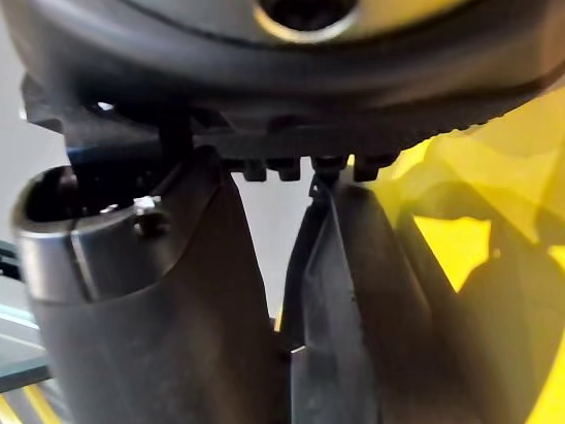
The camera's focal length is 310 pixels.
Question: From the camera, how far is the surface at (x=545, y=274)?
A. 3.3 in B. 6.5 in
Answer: A

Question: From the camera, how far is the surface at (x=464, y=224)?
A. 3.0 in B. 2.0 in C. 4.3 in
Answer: C

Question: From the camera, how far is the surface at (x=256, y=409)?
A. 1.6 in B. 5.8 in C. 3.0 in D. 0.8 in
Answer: C

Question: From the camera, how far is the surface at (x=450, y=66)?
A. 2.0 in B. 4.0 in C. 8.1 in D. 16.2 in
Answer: A

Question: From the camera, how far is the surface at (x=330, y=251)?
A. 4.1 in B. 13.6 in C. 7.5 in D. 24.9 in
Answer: A

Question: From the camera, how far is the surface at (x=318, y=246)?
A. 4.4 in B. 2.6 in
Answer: A

